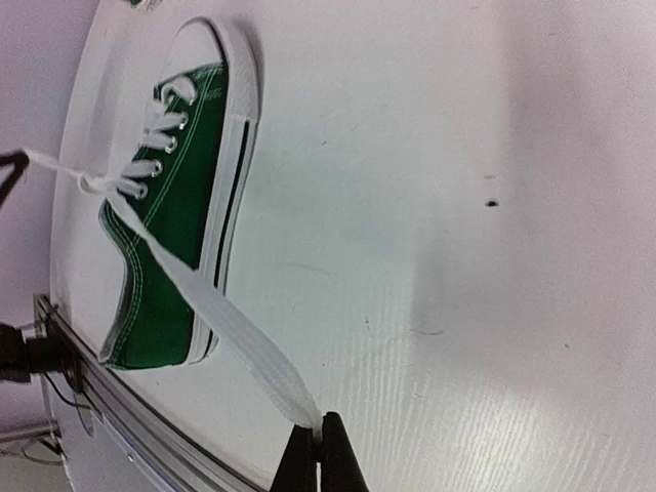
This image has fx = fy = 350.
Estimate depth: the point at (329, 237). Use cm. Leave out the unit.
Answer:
18.8
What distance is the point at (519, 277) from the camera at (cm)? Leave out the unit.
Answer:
13.2
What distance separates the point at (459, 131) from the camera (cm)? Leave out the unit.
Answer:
14.7
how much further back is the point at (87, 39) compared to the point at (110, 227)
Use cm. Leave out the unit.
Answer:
35.5
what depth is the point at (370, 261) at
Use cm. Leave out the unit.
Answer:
17.3
